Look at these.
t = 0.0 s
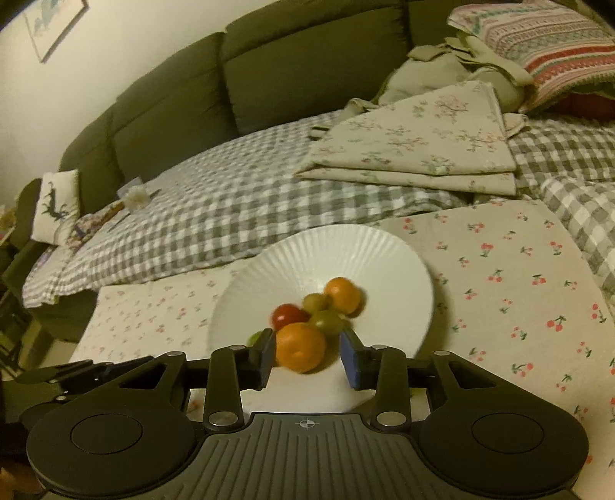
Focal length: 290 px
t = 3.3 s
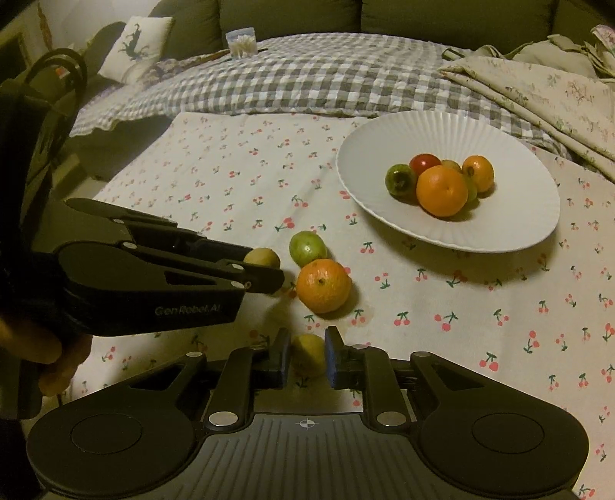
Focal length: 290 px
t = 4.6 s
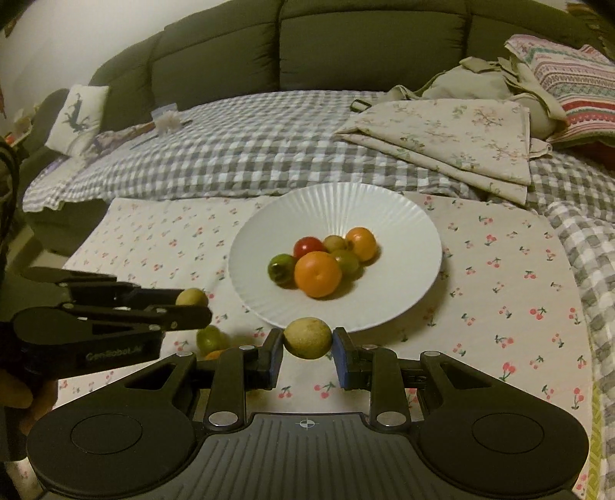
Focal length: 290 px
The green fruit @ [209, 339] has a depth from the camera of twenty-five centimetres.
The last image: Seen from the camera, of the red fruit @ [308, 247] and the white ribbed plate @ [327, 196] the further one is the white ribbed plate.
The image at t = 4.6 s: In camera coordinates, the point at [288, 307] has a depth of twenty-six centimetres.
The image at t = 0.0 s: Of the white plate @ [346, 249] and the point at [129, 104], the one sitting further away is the point at [129, 104].
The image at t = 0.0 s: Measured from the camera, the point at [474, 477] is four centimetres away.
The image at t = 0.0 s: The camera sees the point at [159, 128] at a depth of eighty-five centimetres.
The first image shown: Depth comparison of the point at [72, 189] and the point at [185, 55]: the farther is the point at [72, 189].
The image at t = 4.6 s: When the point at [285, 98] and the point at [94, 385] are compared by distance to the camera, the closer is the point at [94, 385].
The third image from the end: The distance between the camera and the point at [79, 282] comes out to fifty-eight centimetres.
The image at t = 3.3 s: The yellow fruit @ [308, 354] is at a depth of thirteen centimetres.
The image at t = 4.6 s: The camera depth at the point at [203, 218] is forty-two centimetres.
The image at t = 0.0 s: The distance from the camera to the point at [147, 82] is eighty-two centimetres.
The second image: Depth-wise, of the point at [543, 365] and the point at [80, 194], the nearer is the point at [543, 365].
